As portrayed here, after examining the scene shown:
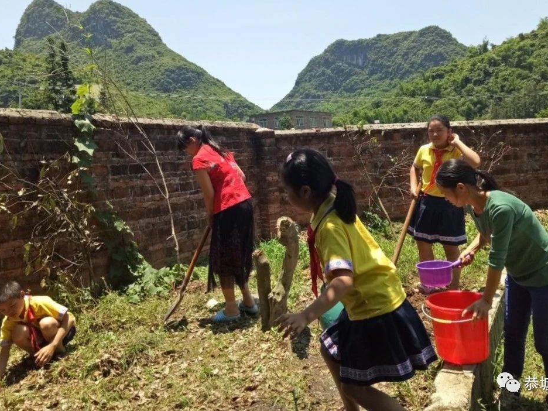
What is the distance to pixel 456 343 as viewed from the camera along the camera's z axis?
2.57m

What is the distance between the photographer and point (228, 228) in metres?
4.02

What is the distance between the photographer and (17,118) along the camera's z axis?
4.36 m

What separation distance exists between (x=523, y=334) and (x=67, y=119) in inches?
168

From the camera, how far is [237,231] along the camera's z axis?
404 cm

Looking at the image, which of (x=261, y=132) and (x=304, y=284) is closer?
(x=304, y=284)

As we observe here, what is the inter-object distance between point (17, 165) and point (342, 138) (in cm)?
461

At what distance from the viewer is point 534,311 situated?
8.33 ft

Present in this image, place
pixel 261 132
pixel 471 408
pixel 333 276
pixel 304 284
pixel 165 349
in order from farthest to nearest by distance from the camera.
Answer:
pixel 261 132 > pixel 304 284 > pixel 165 349 > pixel 471 408 > pixel 333 276

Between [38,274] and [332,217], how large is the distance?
3.59 meters

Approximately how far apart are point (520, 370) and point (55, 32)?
5.30 meters

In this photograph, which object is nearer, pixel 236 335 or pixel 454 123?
pixel 236 335

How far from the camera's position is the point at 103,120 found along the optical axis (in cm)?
511

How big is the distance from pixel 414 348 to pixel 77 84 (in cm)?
505

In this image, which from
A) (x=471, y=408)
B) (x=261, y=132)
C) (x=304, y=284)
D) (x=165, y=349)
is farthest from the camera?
(x=261, y=132)

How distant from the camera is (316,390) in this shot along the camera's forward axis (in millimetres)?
3024

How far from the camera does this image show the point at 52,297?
15.0 feet

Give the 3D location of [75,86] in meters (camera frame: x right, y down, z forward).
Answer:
(-2.17, -1.30, 5.42)

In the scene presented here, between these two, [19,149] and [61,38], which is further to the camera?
[61,38]

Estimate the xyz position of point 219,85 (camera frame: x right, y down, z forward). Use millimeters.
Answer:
(-8410, -18537, 75558)

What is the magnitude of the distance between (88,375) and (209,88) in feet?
234

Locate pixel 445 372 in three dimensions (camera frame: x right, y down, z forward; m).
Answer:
(0.93, 0.90, 2.62)

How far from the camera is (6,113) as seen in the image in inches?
170
